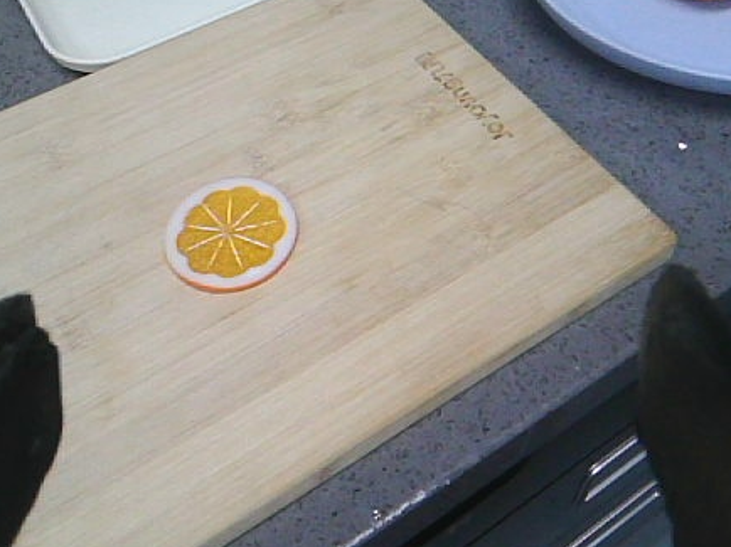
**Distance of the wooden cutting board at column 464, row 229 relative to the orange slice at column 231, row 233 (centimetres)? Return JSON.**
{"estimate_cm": 10.0}

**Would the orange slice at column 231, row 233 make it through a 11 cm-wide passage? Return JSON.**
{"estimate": true}

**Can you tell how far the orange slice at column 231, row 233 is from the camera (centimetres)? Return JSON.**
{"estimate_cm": 35.5}

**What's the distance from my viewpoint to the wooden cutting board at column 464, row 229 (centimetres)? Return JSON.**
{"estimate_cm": 35.6}

